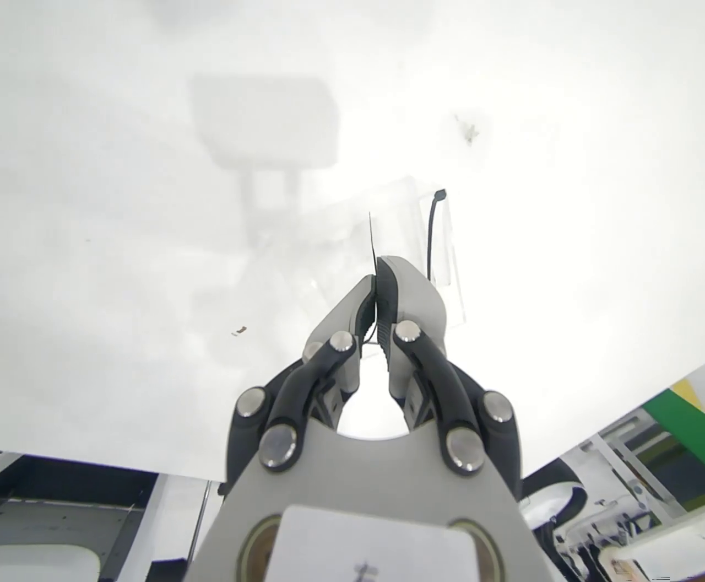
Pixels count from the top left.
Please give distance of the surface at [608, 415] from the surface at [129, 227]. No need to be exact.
I get 57 cm.
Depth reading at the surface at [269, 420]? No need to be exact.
6 cm.
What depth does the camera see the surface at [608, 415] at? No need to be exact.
I'd estimate 35 cm.
